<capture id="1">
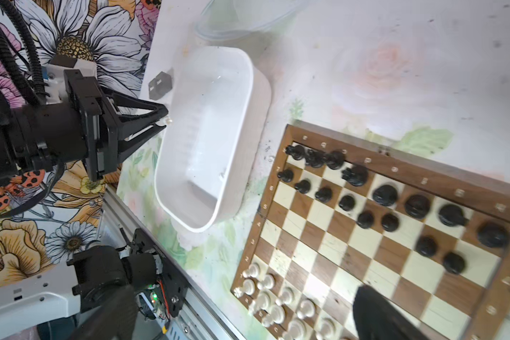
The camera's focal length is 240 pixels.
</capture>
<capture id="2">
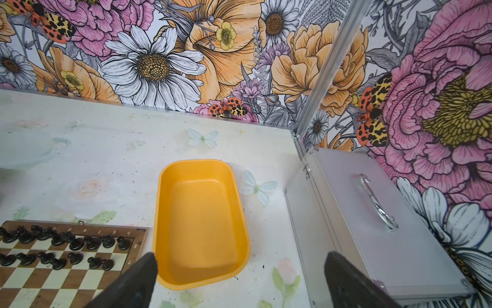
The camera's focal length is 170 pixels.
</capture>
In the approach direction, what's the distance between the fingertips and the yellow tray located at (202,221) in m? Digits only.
0.229
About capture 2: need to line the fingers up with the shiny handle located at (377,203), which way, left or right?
right
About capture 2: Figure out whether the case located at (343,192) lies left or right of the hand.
right
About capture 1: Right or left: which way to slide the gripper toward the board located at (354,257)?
right
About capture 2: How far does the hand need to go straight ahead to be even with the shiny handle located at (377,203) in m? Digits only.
0.159
